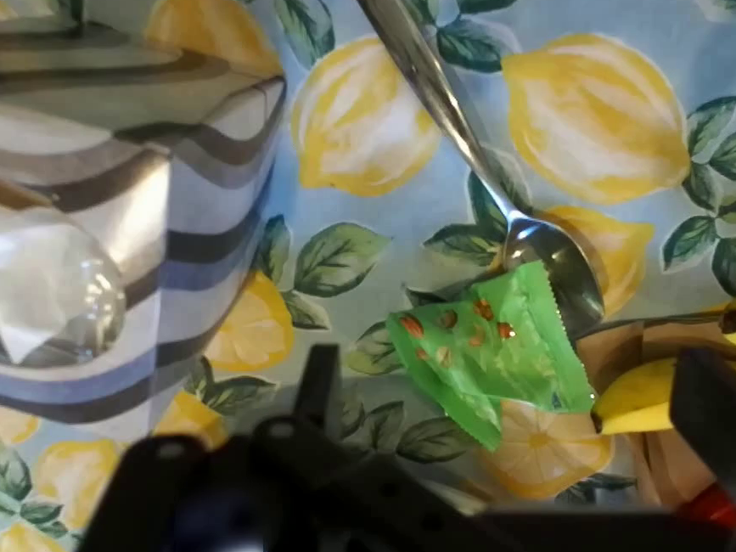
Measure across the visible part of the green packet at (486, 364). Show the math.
Real span ~ 7.5 cm
Opposite edges: (422, 390), (566, 333)
Span in pixels = sqrt((566 - 422)**2 + (390 - 333)**2) = 155 px
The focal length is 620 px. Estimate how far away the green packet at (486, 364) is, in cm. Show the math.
Depth = focal length * real span / span in pixels = 620 * 7.5 / 155 = 30.0 cm
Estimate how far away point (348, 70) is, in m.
0.280
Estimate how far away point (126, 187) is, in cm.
17.8
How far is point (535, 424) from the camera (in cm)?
35.0
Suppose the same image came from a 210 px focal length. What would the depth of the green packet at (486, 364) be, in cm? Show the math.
Depth = focal length * real span / span in pixels = 210 * 7.5 / 155 = 10.2 cm
